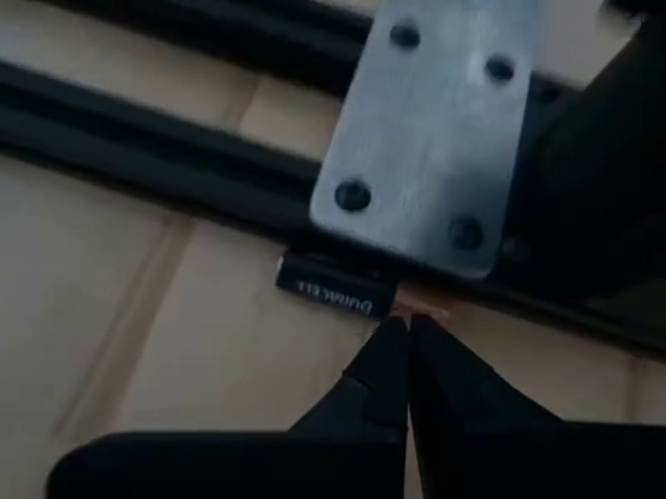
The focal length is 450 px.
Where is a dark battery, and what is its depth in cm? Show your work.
Location: (355, 290)
Opposite edges: (279, 266), (394, 300)
Span in the image = √((394 - 279)² + (300 - 266)²) = 120 px
Physical span ≈ 3.2 cm
Depth = focal length × physical span / span in the image = 450 × 3.2 / 120 = 12.0 cm
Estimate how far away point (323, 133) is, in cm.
13.8
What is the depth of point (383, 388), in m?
0.067
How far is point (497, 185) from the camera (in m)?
0.122
